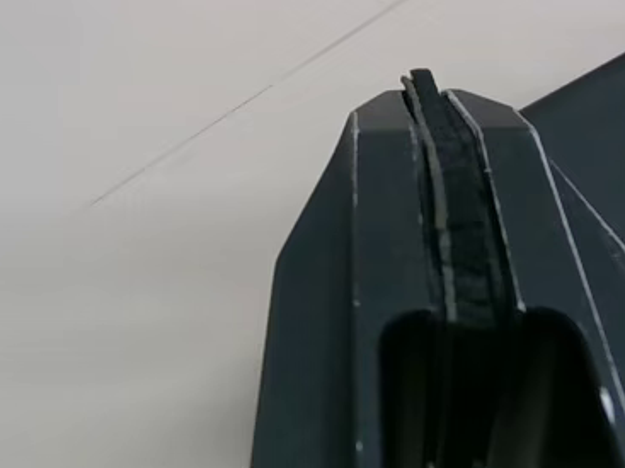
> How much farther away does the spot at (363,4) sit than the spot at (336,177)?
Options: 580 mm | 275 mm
275 mm
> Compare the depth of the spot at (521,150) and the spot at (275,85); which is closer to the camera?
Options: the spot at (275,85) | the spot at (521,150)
the spot at (521,150)
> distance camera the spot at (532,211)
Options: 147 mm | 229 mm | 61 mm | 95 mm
61 mm
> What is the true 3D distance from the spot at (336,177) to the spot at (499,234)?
19 mm.
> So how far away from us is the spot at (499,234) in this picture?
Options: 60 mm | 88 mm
60 mm
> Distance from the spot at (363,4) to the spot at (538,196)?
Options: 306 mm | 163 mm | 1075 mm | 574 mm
306 mm
